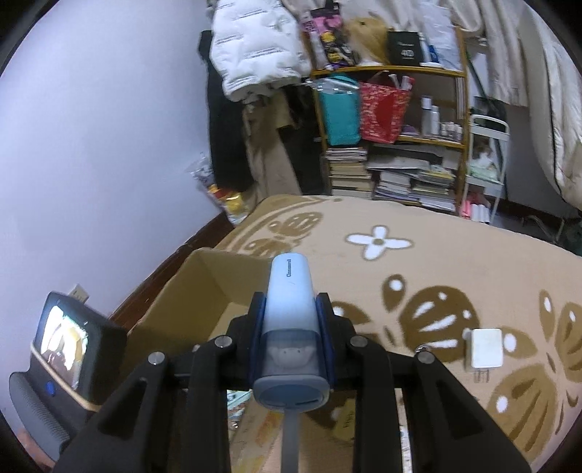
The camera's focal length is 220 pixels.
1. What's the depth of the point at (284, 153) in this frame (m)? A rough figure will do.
1.02
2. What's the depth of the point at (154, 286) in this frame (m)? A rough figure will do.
1.02
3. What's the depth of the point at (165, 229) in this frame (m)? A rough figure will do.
1.04
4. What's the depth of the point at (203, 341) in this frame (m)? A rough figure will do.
0.27
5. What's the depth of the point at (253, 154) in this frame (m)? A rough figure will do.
1.01
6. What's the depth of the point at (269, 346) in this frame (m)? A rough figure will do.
0.08
